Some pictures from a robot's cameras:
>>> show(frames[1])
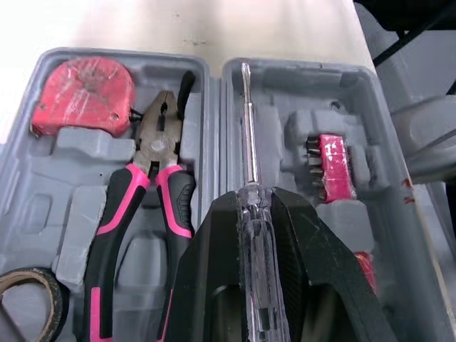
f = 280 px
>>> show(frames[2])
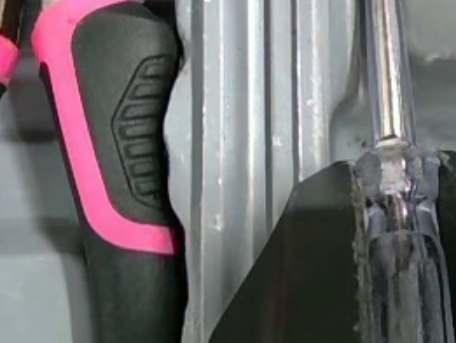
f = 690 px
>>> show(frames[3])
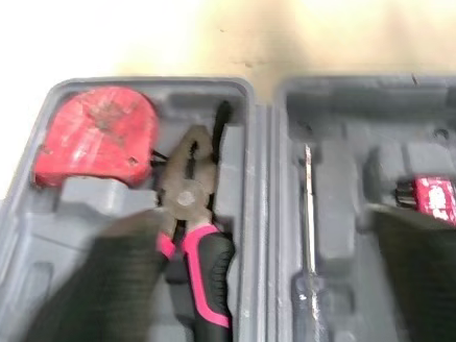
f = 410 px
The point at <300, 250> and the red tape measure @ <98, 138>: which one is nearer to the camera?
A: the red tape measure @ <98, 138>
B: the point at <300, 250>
B
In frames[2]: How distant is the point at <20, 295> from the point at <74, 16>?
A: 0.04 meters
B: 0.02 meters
A
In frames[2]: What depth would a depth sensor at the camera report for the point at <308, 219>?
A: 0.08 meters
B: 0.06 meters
A
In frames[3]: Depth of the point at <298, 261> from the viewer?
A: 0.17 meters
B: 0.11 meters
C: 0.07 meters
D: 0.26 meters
A
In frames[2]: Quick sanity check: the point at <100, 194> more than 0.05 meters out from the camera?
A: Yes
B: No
A
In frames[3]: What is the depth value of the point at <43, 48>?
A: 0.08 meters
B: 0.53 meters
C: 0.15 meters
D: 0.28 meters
D
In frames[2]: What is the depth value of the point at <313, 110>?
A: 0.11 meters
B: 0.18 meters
A
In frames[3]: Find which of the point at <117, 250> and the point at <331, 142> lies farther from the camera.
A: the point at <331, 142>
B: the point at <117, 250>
A
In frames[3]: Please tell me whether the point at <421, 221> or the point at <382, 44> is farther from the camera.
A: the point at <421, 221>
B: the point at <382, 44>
B
